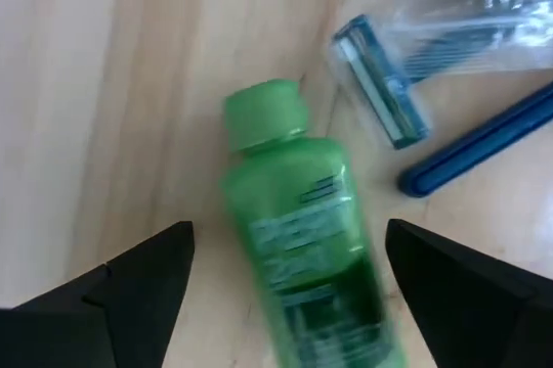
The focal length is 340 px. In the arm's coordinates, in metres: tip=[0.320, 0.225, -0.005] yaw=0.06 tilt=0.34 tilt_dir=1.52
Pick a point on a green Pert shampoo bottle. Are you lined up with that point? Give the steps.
Green Pert shampoo bottle: at (291, 187)
Going straight down, the gripper lands at: (297, 239)
Gap right in the picture ≈ -0.005 m
Gap up in the picture ≈ 0.017 m
Picture right, in the arm's axes = (cos(yaw), sin(yaw)) = (cos(0.06), sin(0.06)) = (0.998, 0.060)
Picture up, in the arm's axes = (-sin(yaw), cos(yaw)) = (-0.060, 0.998)
Move = gap right × picture right + gap up × picture up = -0.005 × (0.998, 0.060) + 0.017 × (-0.060, 0.998) = (-0.006, 0.017) m
Goal = tip + move = (0.320, 0.225) + (-0.006, 0.017) = (0.314, 0.242) m
Length of the move = √((-0.006)² + 0.017²) = 0.018 m
Lined up (within 0.02 m)? 0.018 < 0.02, so yes
